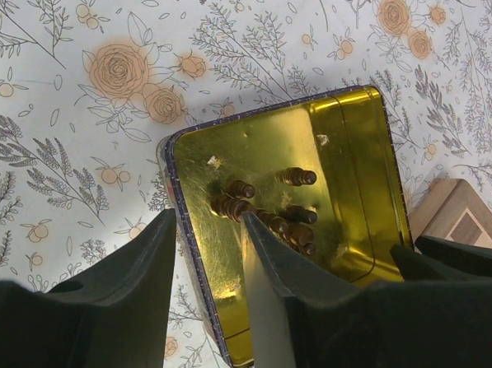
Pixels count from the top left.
forward distance from the fingertips along the gripper's pointing direction to the small dark brown wooden chessman at (x=297, y=176) = 10 cm
the floral cloth at (x=37, y=72) forward separation from the gripper tips along the gripper's pointing direction = 13 cm
range to the gold tray at (x=321, y=133) from gripper tips = 19 cm
the small dark brown wooden chessman at (x=297, y=176) lateral position vs fingertips = right: 7 cm
lateral move to align with the floral cloth at (x=37, y=72) = left: 12 cm
